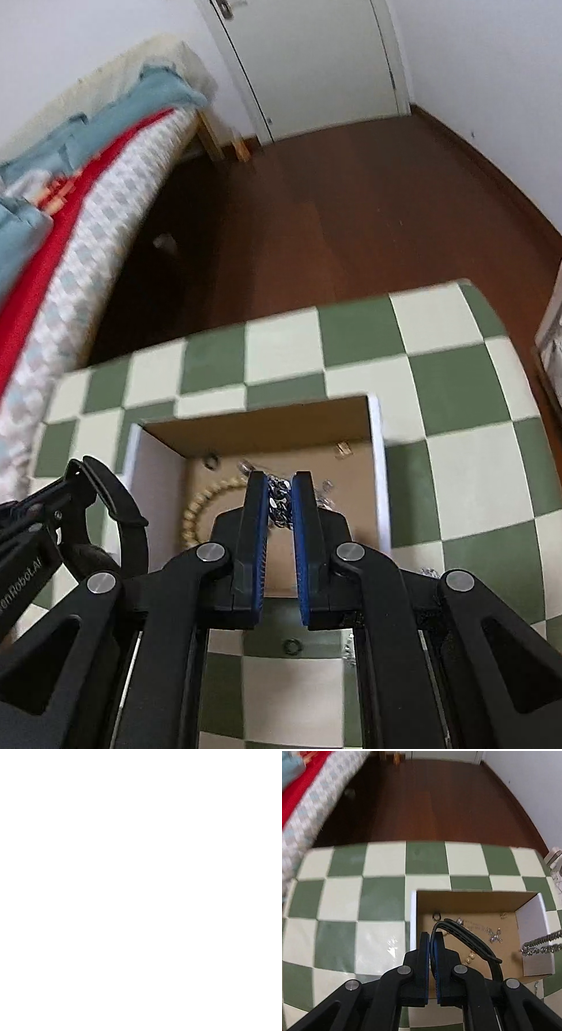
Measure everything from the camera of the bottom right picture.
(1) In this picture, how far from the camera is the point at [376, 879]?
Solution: 0.283 m.
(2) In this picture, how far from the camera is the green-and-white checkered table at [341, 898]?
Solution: 0.264 m.
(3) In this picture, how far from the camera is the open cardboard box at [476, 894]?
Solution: 0.205 m.
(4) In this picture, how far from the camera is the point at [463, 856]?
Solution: 0.313 m.
